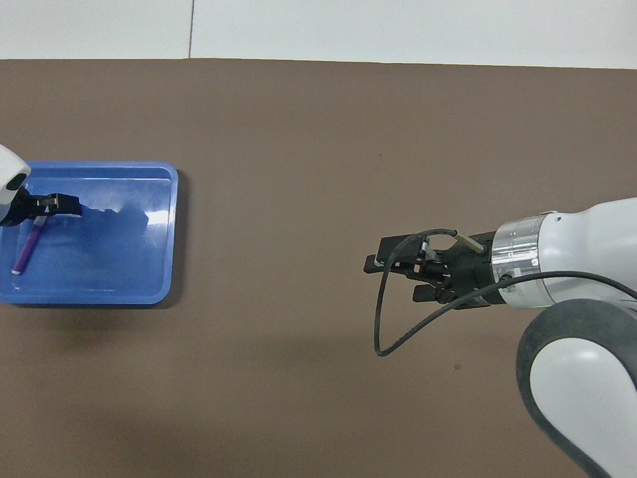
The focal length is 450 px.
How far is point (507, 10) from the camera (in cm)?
96.3
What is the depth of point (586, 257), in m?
0.370
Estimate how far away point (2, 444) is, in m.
0.818
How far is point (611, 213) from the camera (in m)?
0.369
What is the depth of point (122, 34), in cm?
93.9
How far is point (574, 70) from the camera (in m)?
0.931
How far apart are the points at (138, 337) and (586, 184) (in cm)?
90.8
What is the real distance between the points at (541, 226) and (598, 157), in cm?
59.1
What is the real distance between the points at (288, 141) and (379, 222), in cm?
24.7
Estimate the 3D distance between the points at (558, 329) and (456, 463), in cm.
62.4
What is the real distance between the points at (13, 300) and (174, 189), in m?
0.352
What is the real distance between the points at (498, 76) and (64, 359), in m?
1.000
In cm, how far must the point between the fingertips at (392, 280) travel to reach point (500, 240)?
18.3
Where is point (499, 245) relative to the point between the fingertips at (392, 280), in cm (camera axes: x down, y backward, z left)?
-4.7, 14.9, -9.7
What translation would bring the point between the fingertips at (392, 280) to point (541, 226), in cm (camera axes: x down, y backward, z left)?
-6.4, 16.3, -13.1
